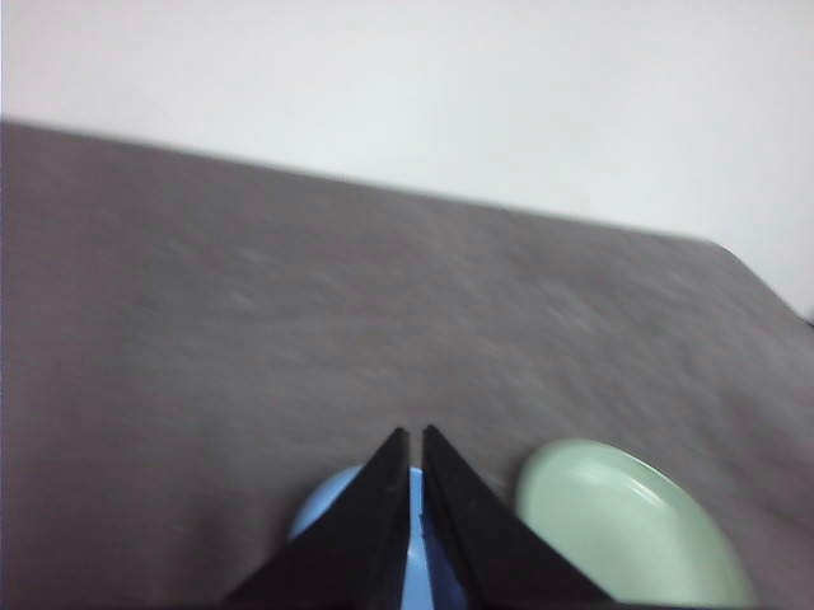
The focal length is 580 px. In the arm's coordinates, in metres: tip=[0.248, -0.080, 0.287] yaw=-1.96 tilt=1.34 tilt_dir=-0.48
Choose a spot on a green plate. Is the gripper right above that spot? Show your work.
Green plate: pixel (606, 508)
Where the gripper would land: below the image
Gap right in the image ≈ 0.262 m
Gap up in the image ≈ 0.224 m
Image right, in the arm's axes = (cos(yaw), sin(yaw)) = (cos(-1.96), sin(-1.96)) = (-0.379, -0.925)
Image up, in the arm's axes = (-sin(yaw), cos(yaw)) = (0.925, -0.379)
Move = gap right * image right + gap up * image up = 0.262 * (-0.379, -0.925) + 0.224 * (0.925, -0.379) = (0.108, -0.327) m
Target = tip + move = (0.248, -0.080) + (0.108, -0.327) = (0.356, -0.407) m
Distance to move = sqrt(0.108^2 + (-0.327)^2) = 0.344 m
Lined up (within 0.02 m)? 0.344 >= 0.02, so no
